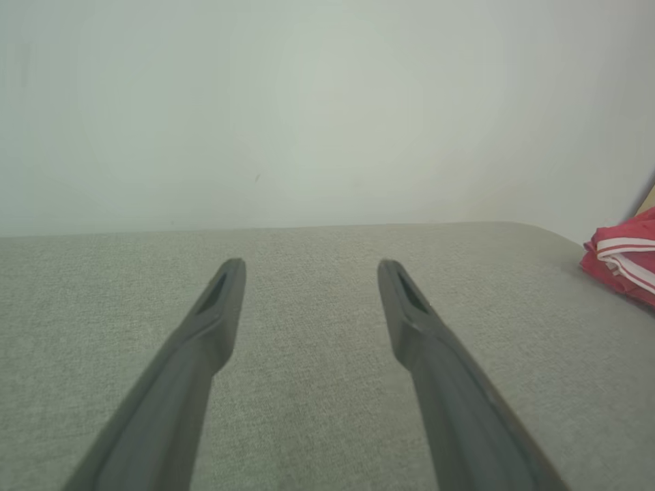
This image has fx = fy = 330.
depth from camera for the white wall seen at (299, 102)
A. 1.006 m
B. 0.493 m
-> B
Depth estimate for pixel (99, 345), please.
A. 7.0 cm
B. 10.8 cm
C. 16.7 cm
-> C
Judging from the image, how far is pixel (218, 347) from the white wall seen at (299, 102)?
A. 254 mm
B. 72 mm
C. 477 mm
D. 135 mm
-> C
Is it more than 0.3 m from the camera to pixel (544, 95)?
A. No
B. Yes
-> B
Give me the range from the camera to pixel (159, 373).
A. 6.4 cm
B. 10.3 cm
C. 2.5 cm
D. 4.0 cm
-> A
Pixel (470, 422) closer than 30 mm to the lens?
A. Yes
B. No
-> B
